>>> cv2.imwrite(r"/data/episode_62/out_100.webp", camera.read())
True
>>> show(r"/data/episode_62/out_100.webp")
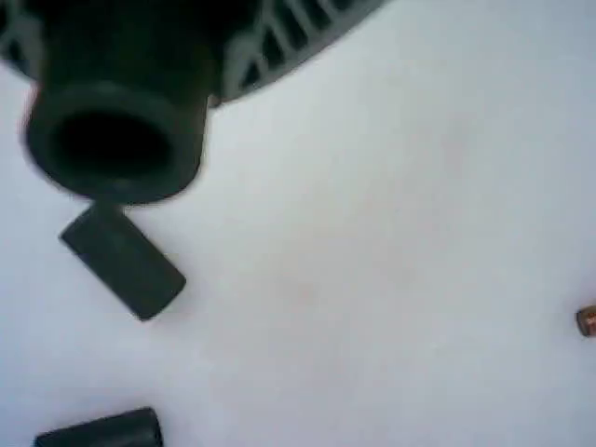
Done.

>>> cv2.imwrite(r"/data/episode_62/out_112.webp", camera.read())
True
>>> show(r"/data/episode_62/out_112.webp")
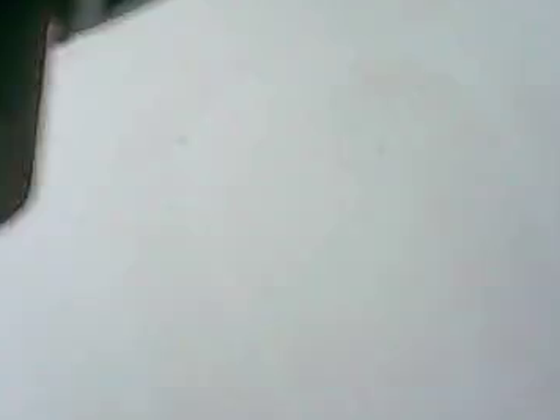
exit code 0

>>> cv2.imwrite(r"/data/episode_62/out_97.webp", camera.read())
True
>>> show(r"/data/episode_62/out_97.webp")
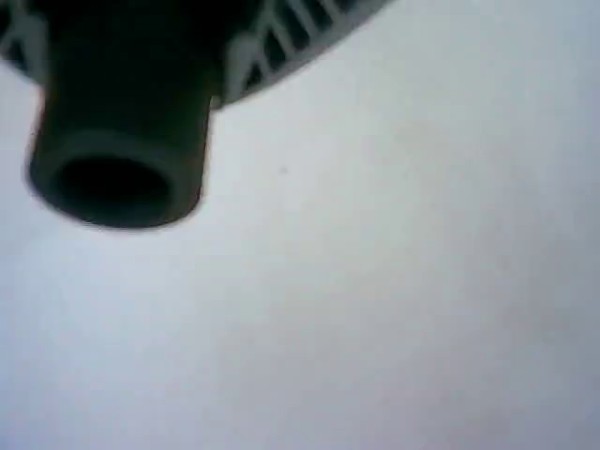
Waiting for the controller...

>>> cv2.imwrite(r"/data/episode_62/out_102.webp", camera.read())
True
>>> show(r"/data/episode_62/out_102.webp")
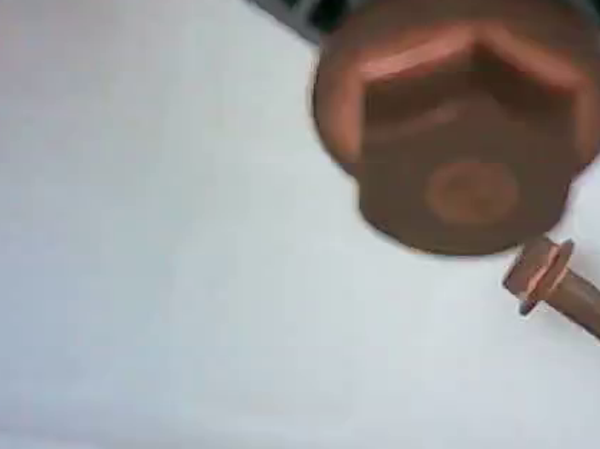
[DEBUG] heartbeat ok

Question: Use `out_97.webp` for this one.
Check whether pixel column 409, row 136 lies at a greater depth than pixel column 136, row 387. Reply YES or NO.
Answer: NO

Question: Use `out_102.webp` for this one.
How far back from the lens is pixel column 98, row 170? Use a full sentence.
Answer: The range from the camera to pixel column 98, row 170 is 25.3 centimetres.

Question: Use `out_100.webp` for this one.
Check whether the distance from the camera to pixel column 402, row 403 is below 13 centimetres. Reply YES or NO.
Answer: NO

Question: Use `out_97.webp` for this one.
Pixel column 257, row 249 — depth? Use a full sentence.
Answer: Looking through the camera, pixel column 257, row 249 is about 22.9 centimetres away.

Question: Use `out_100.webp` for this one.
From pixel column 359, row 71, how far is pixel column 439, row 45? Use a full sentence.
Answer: The vector from pixel column 359, row 71 to pixel column 439, row 45 has a length of 6.5 centimetres.

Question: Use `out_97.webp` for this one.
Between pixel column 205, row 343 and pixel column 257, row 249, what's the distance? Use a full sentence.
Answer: The distance separating pixel column 205, row 343 and pixel column 257, row 249 is roughly 6.8 centimetres.

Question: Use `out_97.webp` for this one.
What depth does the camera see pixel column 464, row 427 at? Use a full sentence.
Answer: The distance between the lens and pixel column 464, row 427 is 23.5 centimetres.

